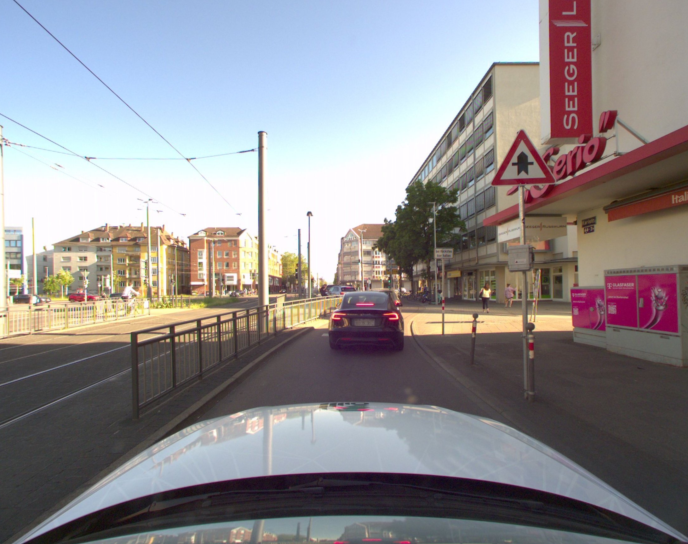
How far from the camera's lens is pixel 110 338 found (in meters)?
8.89

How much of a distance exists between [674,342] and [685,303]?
692 millimetres

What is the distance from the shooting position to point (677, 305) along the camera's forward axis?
17.3ft

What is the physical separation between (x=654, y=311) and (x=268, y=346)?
7759mm

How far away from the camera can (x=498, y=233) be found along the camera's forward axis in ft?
30.4

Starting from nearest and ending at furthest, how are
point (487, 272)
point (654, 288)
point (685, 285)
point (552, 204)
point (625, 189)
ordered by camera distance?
point (685, 285) → point (654, 288) → point (625, 189) → point (552, 204) → point (487, 272)

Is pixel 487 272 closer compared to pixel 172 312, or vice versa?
pixel 172 312

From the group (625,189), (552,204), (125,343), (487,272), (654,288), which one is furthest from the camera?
(487,272)

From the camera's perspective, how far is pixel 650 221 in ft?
20.6

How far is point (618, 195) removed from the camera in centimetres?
668

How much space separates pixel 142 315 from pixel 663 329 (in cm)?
2026

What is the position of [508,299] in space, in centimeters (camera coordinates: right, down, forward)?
(1171, 196, 2189)

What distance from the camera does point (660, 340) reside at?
5.52 m

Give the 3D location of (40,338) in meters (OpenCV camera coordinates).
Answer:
(-9.34, 2.03, 9.18)

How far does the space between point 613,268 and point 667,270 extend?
43.8 inches

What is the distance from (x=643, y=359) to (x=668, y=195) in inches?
117

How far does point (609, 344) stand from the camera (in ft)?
21.4

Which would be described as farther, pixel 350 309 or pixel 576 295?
pixel 576 295

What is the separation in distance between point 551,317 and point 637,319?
9849 millimetres

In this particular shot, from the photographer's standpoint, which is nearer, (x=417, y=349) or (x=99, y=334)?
(x=417, y=349)

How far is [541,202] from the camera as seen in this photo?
7485mm

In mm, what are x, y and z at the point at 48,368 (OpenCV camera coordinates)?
(-5574, 1792, 5592)

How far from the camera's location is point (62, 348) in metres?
7.42
